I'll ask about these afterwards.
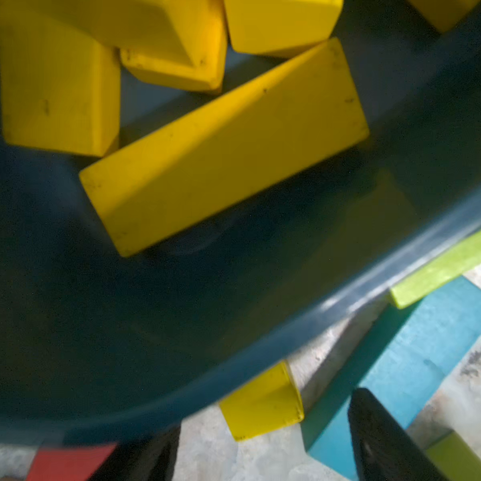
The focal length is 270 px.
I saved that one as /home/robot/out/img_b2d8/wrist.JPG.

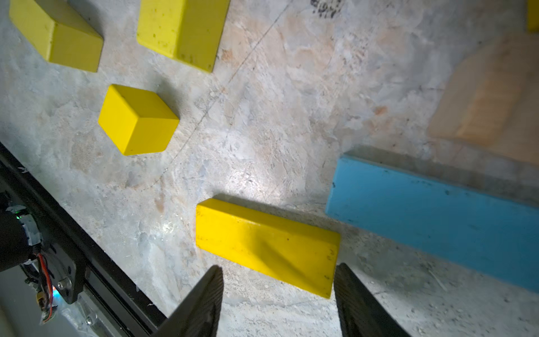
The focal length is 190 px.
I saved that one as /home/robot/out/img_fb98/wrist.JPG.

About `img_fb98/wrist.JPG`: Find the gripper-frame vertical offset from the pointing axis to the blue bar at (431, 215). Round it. 4 centimeters up relative to the gripper axis.
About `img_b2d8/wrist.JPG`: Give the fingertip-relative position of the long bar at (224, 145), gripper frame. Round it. The fingertips need to go 1 centimeter left, 7 centimeters up and 3 centimeters forward.
